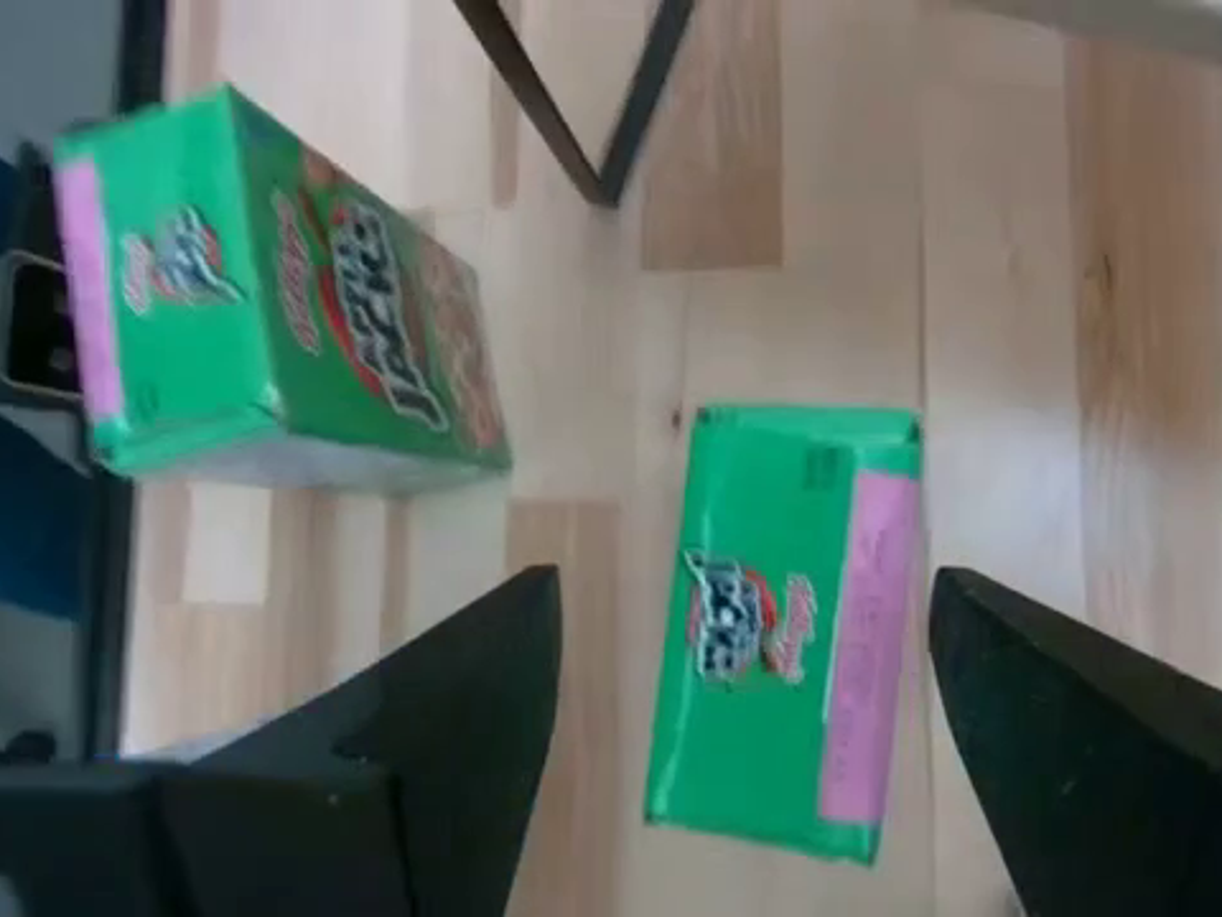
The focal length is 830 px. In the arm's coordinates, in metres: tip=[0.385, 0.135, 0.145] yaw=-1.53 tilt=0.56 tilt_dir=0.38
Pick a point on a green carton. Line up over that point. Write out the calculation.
Green carton: at (782, 650)
Where the gripper would land: (764, 601)
Gap right in the picture ~ 0.003 m
Gap up in the picture ~ -0.008 m
Picture right, in the arm's axes = (cos(yaw), sin(yaw)) = (cos(-1.53), sin(-1.53)) = (0.041, -0.999)
Picture up, in the arm's axes = (-sin(yaw), cos(yaw)) = (0.999, 0.041)
Move = gap right * picture right + gap up * picture up = 0.003 * (0.041, -0.999) + (-0.008) * (0.999, 0.041) = (-0.008, -0.003) m
Goal = tip + move = (0.385, 0.135) + (-0.008, -0.003) = (0.377, 0.132) m
Distance to move = sqrt((-0.008)**2 + (-0.003)**2) = 0.009 m
Already lined up (within 0.02 m)? 0.009 < 0.02, so yes
